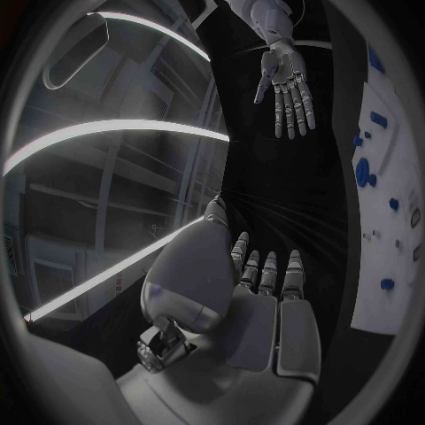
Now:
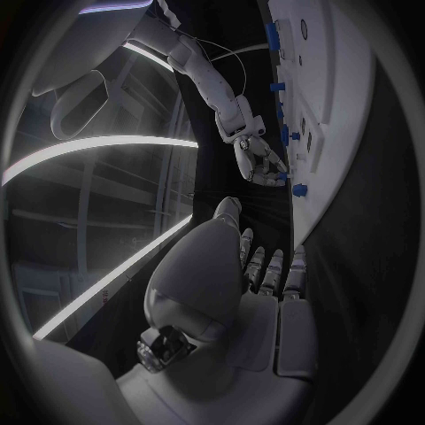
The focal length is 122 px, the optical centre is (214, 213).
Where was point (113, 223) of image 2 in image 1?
[134, 207]
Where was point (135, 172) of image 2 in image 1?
[161, 158]
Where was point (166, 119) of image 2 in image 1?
[195, 108]
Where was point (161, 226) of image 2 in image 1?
[182, 216]
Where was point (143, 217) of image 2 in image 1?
[165, 205]
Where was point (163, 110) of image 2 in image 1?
[193, 97]
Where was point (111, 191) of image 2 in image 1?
[134, 175]
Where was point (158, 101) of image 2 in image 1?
[189, 88]
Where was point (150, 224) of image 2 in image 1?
[172, 213]
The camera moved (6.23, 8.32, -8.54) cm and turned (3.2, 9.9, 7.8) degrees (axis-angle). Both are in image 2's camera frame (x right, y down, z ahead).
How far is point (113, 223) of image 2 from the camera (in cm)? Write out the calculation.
Same point in image 1: (134, 207)
Lens distortion: too large to triangulate
Depth by eye ~ 161.8 cm
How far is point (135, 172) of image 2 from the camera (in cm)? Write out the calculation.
Same point in image 1: (161, 158)
Lens distortion: too large to triangulate
Depth by eye ~ 201.8 cm
